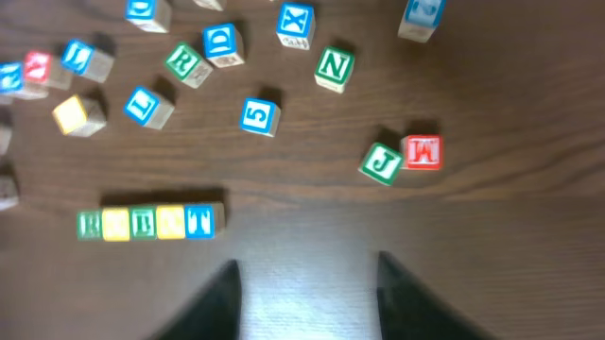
Q1. Horizontally in the photo, is the path from the blue cube at <297, 15> to the yellow cube at <168, 212> to the right or to the left? Return JSON.
A1. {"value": "left"}

Q2. Check this for me: is the yellow cube at <168, 212> narrower than 0.04 meters? Return JSON.
A2. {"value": true}

Q3. On the screen, which way vertically is the blue cube at <297, 15> from the yellow cube at <168, 212>? Up or down? Return JSON.
A3. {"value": "up"}

